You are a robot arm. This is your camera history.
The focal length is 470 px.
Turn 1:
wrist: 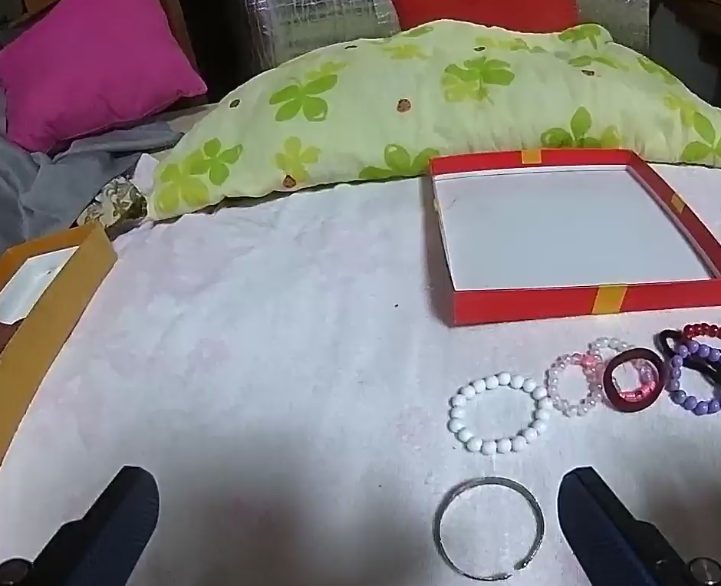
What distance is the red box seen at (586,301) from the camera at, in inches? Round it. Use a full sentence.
The distance between the lens and the red box seen at (586,301) is 13 inches.

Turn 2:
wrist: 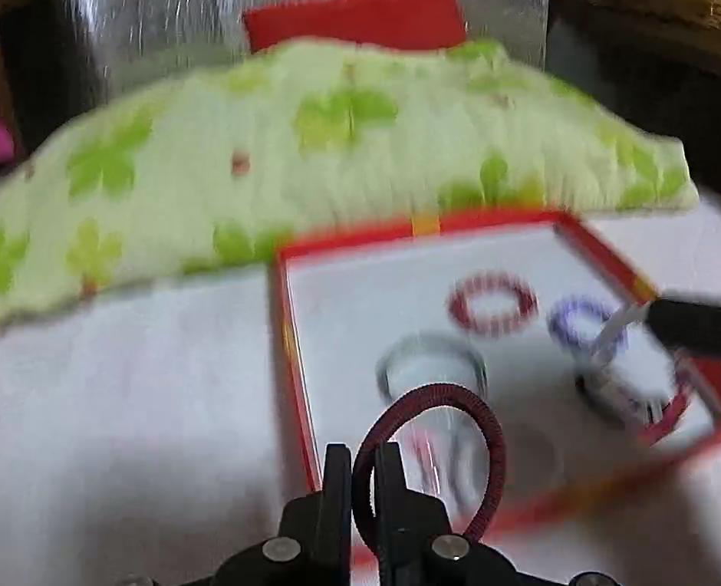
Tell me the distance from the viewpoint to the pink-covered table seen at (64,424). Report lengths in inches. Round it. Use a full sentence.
Looking through the camera, the pink-covered table seen at (64,424) is about 11 inches away.

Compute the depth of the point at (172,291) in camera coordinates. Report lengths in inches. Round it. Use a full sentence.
The distance between the lens and the point at (172,291) is 15 inches.

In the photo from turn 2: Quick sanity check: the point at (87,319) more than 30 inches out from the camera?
no

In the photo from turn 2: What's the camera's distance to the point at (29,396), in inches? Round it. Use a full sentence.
Relative to the camera, the point at (29,396) sits at a depth of 11 inches.

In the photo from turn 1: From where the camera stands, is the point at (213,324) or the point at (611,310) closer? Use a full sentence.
In the depth comparison of the point at (213,324) and the point at (611,310), the closer one is the point at (611,310).

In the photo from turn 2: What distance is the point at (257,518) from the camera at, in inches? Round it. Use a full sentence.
The point at (257,518) lies at roughly 9 inches from the camera.

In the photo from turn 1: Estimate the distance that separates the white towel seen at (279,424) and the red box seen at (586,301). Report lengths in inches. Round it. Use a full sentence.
The white towel seen at (279,424) and the red box seen at (586,301) are 10 inches apart.

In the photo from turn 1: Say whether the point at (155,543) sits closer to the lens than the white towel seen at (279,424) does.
yes

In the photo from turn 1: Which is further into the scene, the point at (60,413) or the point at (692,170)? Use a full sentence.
In terms of distance to the camera, between the point at (60,413) and the point at (692,170) the larger belongs to the point at (692,170).

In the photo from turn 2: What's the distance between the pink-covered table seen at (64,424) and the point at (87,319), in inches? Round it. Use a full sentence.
The actual distance between the pink-covered table seen at (64,424) and the point at (87,319) is close to 5 inches.

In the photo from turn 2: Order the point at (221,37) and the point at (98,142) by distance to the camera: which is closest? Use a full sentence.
In the comparison between the point at (221,37) and the point at (98,142), the closer to the camera is the point at (98,142).

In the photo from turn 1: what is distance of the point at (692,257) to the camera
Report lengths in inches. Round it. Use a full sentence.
The point at (692,257) sits 15 inches from the camera.

